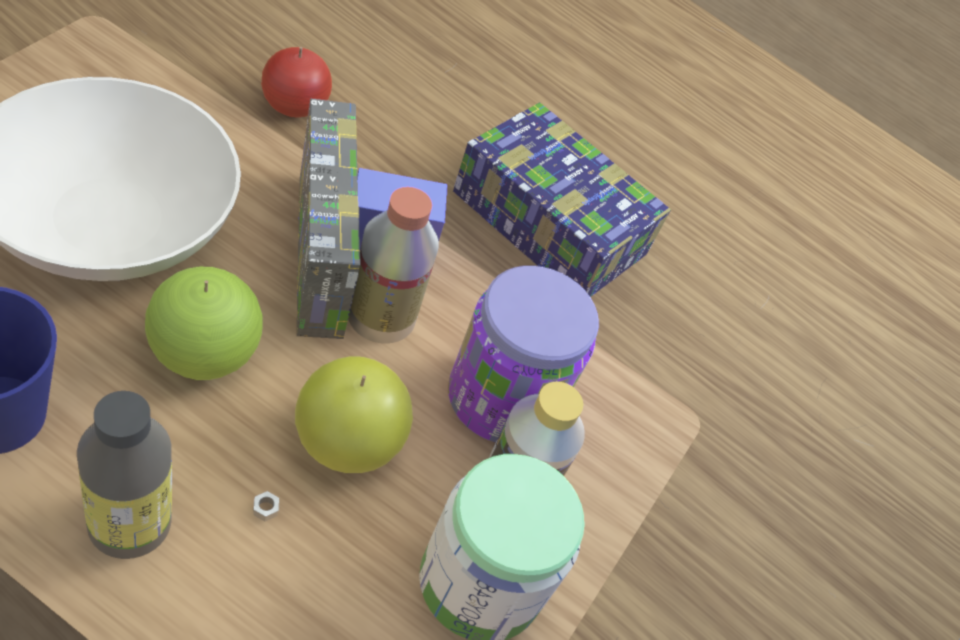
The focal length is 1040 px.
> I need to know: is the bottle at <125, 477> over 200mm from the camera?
Yes.
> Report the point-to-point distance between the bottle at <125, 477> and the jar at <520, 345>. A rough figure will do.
261mm.
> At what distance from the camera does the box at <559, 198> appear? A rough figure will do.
868mm.
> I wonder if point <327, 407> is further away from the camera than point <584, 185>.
No.
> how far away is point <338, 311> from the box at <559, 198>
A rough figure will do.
217mm.
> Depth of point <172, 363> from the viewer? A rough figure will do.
716mm.
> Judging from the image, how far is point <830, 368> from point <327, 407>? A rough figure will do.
463mm.
